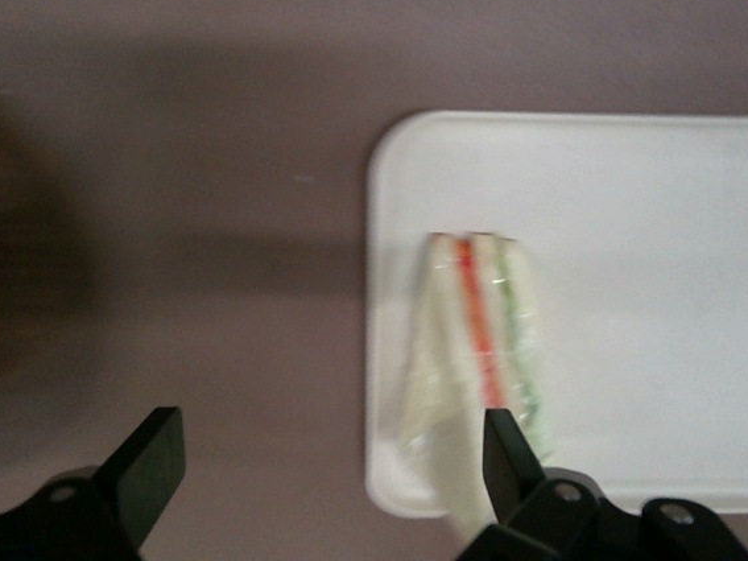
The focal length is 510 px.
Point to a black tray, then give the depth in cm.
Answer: This photo doesn't show any black tray.
